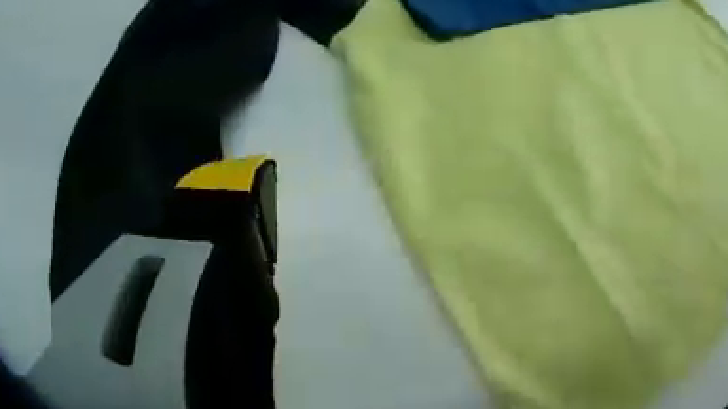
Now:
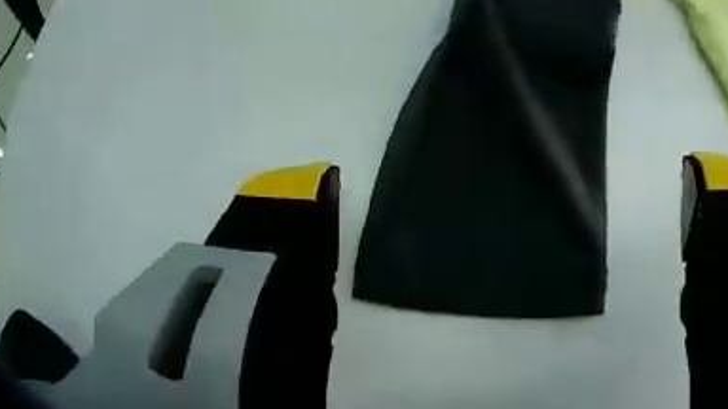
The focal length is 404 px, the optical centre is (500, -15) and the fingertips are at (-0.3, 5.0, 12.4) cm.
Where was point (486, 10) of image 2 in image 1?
[123, 90]
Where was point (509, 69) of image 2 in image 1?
[133, 159]
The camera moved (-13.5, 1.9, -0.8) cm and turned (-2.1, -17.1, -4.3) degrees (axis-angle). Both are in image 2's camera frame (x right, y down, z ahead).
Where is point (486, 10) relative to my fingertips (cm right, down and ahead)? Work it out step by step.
Same point in image 1: (123, 90)
Lens distortion: too large to triangulate
Estimated depth ≈ 17.8 cm
Right of the camera = (x - centre x) * depth / focal length = (486 - 500) * 17.8 / 404 = -0.6 cm
Down from the camera = (y - centre y) * depth / focal length = (10 - (-15)) * 17.8 / 404 = 1.1 cm
From the fingertips = (right, down, depth) - fingertips = (-0.6, 1.1, 17.8) - (-0.3, 5.0, 12.4) = (-0.3, -3.9, 5.4) cm
Would closing now pinch that exact spot? no
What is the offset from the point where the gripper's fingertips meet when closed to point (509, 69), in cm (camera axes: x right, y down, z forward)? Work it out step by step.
Same point in image 1: (133, 159)
Lens distortion: too large to triangulate
Estimated depth ≈ 16.5 cm
Right of the camera = (x - centre x) * depth / focal length = (509 - 500) * 16.5 / 404 = 0.4 cm
Down from the camera = (y - centre y) * depth / focal length = (69 - (-15)) * 16.5 / 404 = 3.4 cm
From the fingertips = (right, down, depth) - fingertips = (0.4, 3.4, 16.5) - (-0.3, 5.0, 12.4) = (0.7, -1.6, 4.1) cm
Would closing now pinch that exact spot? no
